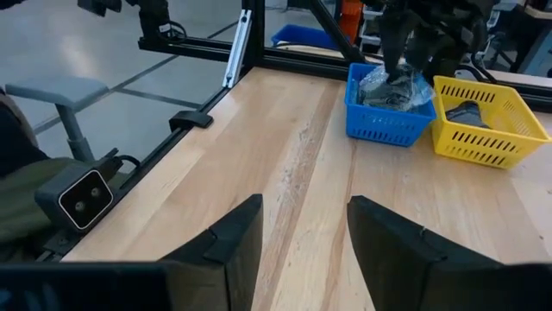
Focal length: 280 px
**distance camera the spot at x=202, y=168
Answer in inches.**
Approximately 13.2 in

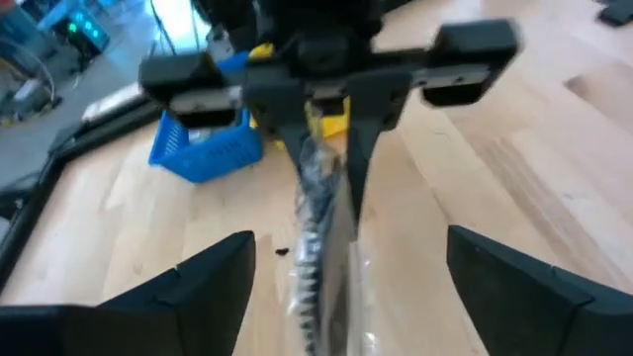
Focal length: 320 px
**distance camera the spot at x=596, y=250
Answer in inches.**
Approximately 7.4 in

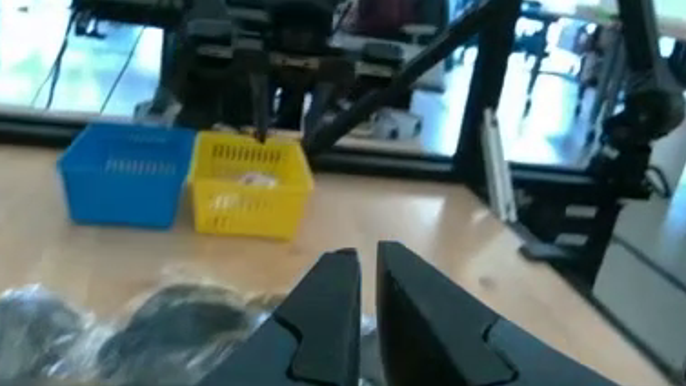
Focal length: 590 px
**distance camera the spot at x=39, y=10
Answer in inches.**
Approximately 170.9 in

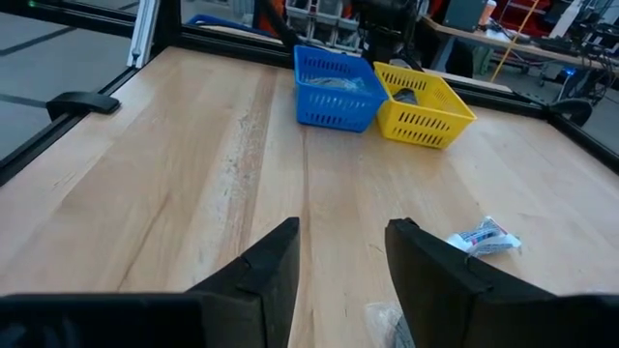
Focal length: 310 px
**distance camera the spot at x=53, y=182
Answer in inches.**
Approximately 9.5 in

